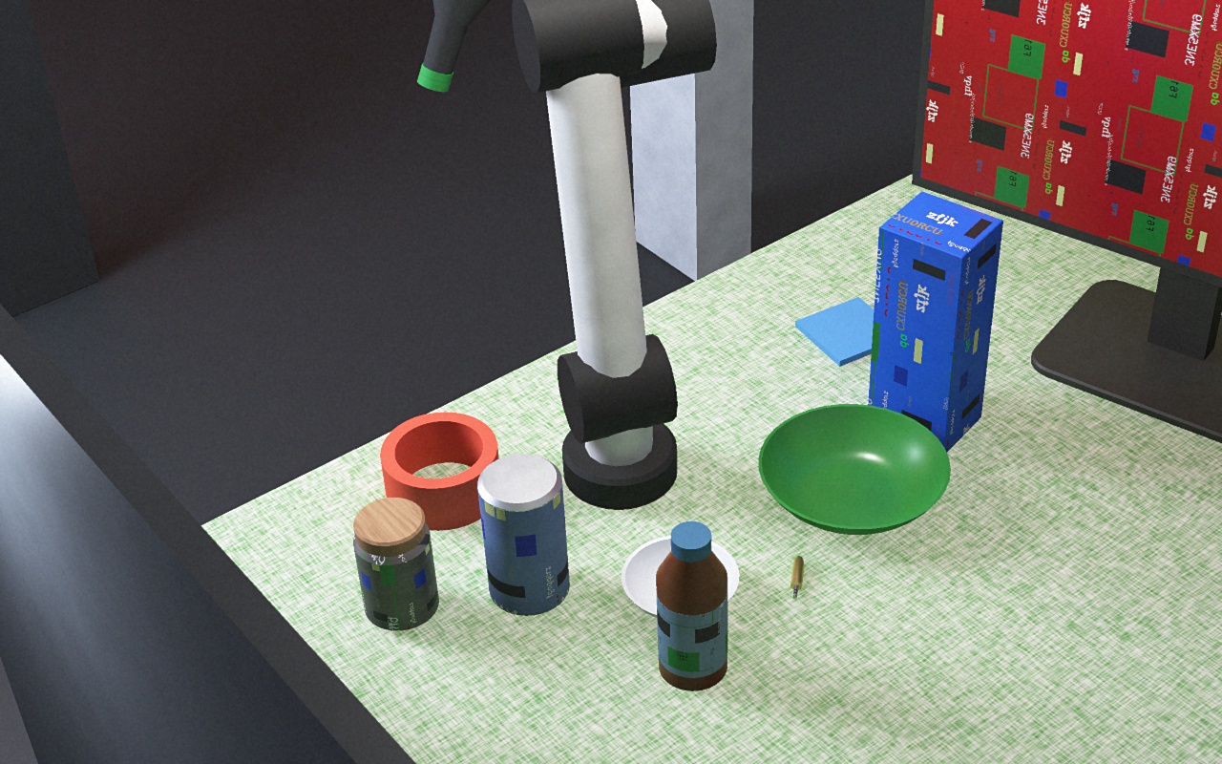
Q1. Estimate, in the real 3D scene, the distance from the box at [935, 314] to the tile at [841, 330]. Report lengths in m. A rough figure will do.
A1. about 0.2 m

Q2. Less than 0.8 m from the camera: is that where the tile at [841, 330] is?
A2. no

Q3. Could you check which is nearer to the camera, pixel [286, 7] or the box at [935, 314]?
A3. the box at [935, 314]

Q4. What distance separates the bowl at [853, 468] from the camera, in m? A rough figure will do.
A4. about 1.6 m

